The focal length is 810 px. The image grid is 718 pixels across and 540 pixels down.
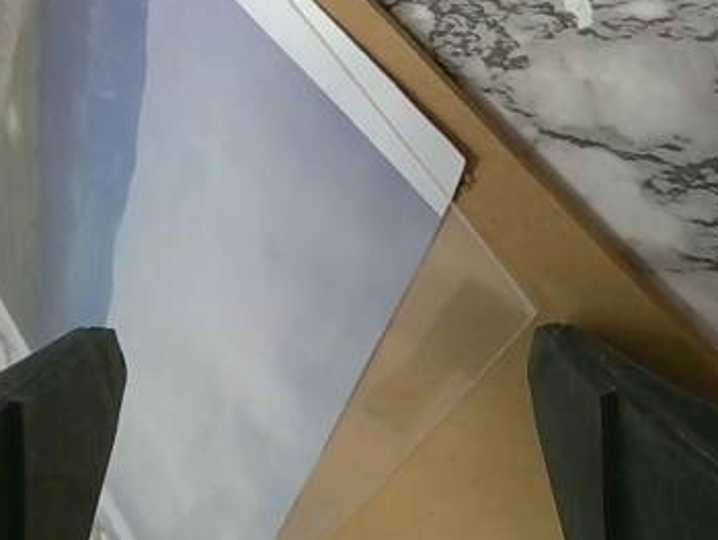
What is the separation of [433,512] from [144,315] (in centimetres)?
14.6

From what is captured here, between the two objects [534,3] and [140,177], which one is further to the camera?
[140,177]

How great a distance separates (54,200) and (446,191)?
0.23 metres

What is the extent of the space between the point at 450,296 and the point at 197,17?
0.360ft

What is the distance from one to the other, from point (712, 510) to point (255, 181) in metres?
0.16

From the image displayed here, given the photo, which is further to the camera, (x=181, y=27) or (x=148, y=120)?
(x=148, y=120)

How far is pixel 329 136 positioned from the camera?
19.1cm

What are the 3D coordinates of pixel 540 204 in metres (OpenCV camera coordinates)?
(0.034, -0.012, 0.150)

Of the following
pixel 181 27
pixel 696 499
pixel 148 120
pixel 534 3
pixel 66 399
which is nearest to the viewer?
pixel 696 499

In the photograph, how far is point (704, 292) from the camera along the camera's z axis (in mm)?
133

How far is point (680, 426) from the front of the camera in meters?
0.09

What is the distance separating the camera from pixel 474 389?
0.579ft

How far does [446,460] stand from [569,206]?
2.86 inches

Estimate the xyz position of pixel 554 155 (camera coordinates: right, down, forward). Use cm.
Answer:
(3.6, -2.1, 14.8)

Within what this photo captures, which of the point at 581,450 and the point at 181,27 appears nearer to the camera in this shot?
the point at 581,450

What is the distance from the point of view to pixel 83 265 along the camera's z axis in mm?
334

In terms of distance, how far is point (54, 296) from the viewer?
0.37 metres

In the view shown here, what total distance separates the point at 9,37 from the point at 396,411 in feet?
0.80

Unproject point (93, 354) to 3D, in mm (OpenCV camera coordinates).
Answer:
(-43, 14, 132)

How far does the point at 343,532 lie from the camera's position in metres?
0.23

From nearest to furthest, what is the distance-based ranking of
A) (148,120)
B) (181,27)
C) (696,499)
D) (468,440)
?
(696,499)
(468,440)
(181,27)
(148,120)

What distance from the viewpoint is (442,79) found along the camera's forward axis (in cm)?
16.0

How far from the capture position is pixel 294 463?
243 mm
